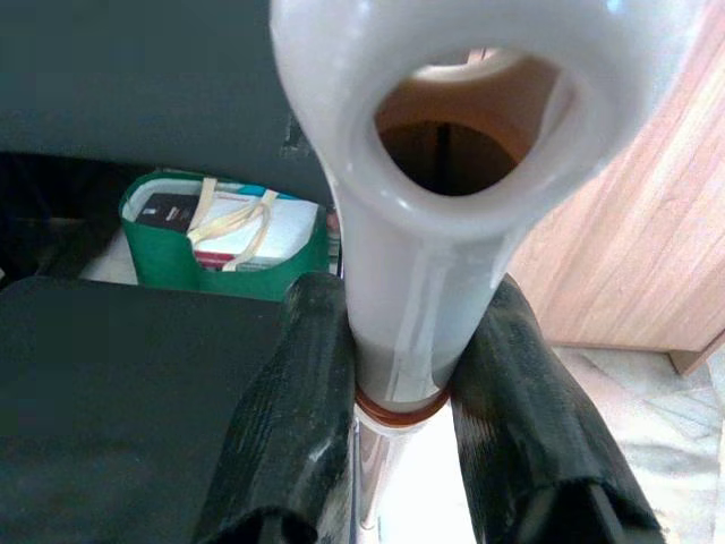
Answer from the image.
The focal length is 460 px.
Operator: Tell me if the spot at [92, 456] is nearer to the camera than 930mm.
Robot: Yes
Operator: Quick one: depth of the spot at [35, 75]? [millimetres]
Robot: Roughly 335mm
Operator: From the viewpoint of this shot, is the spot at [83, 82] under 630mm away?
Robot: Yes
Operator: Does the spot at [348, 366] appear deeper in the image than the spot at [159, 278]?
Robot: No
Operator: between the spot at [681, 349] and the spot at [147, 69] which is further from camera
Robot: The spot at [681, 349]
